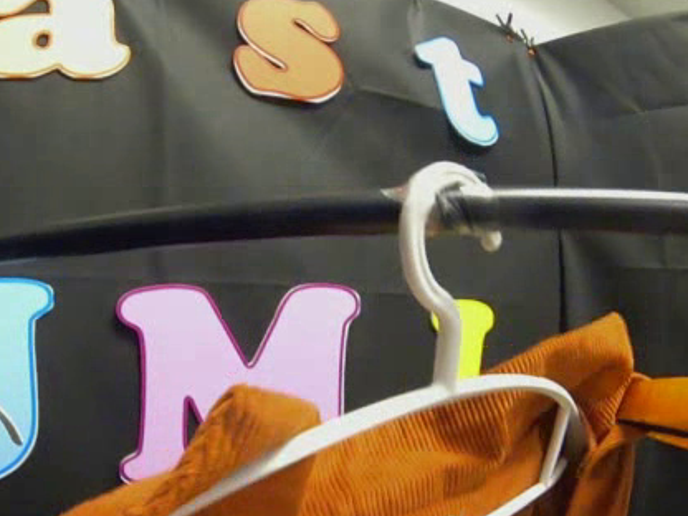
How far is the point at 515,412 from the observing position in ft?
0.743

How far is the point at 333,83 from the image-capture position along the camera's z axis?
34.39 inches

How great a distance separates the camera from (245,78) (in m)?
0.788

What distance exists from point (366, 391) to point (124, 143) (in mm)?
541

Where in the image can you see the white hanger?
[367, 415]

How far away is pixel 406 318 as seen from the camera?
861 mm

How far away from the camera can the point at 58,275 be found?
0.575 metres

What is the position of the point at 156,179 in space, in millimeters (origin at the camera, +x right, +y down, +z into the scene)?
(-248, -127, 687)

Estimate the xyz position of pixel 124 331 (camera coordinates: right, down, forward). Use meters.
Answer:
(-0.270, 0.103, 0.608)

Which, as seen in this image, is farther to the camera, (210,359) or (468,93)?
(468,93)

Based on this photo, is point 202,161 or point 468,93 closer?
point 202,161

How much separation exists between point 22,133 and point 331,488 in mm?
655

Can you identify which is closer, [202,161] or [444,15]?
[202,161]

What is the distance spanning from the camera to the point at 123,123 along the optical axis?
2.208 ft

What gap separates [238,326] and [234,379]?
0.269 feet

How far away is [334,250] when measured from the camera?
2.647 ft

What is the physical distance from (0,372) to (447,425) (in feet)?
1.789

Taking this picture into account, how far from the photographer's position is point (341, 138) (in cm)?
86.4
